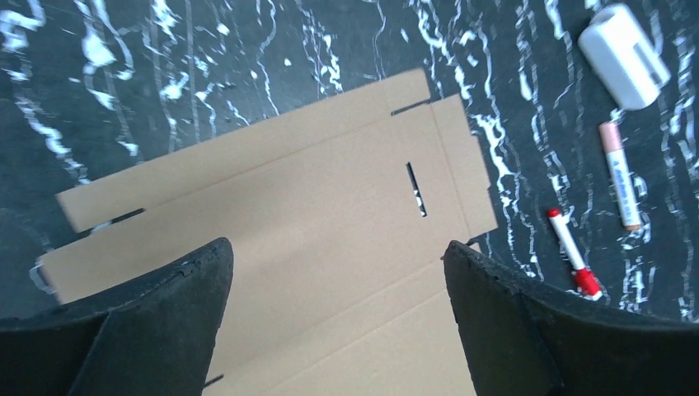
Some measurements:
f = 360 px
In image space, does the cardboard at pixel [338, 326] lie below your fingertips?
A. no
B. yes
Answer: B.
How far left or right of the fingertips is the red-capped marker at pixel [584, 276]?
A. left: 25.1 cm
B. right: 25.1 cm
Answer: B.
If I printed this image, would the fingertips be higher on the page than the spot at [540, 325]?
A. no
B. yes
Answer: B.
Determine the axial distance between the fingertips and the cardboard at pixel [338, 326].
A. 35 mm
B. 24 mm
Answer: B.
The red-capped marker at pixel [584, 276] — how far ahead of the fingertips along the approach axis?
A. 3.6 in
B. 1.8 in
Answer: A.
